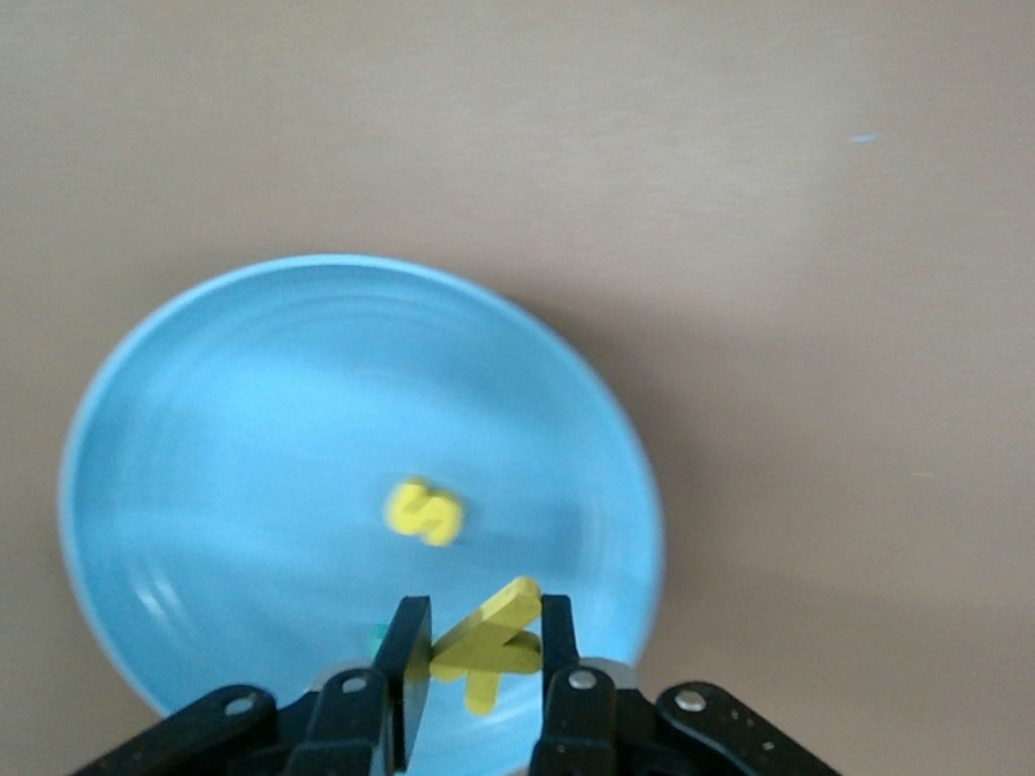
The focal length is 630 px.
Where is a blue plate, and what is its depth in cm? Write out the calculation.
Pixel: (246, 435)
Edge pixels: (61, 509), (634, 437)
Apparent span = √((634 - 61)² + (509 - 437)²) = 578 px
Actual span ≈ 18.8 cm
Distance from the camera = focal length × actual span / apparent span = 630 × 18.8 / 578 = 20.5 cm
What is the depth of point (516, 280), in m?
0.208
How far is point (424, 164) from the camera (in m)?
0.200
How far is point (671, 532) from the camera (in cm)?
22.8
